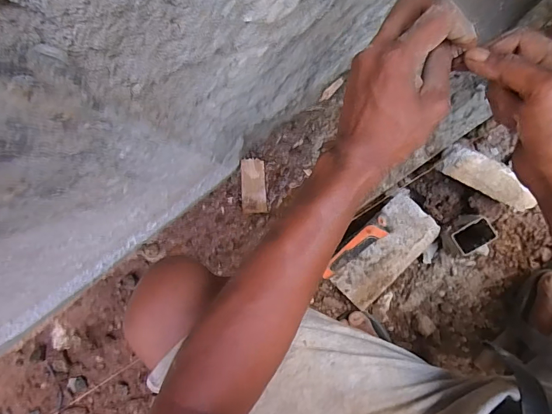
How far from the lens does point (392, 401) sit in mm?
400

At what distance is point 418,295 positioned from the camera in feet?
2.23

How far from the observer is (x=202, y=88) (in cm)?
37.6

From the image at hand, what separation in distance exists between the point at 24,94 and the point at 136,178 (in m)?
0.20

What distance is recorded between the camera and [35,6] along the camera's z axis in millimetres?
178

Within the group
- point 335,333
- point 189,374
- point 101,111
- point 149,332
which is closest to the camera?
point 101,111

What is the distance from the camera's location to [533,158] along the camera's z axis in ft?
1.00

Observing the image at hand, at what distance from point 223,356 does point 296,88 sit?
362 millimetres

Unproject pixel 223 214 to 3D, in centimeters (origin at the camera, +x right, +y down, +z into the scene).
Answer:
(-9.4, 1.3, 68.6)

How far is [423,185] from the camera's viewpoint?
699 mm

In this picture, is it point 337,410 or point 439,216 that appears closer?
point 337,410

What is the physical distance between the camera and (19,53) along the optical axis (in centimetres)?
18.7

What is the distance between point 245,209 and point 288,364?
328 millimetres

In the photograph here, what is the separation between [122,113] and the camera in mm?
285

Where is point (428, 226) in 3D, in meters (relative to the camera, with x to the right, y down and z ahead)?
(0.254, 0.033, 0.648)

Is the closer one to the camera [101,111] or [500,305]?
[101,111]

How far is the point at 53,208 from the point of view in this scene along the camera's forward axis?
33.9 cm

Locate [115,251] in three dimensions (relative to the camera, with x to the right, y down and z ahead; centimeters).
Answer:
(-25.5, 7.0, 61.4)

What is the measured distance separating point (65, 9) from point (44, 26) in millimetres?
16

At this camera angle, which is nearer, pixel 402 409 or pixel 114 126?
pixel 114 126

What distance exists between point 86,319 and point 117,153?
0.52m

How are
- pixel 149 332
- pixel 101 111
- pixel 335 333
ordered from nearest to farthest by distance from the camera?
pixel 101 111 < pixel 149 332 < pixel 335 333
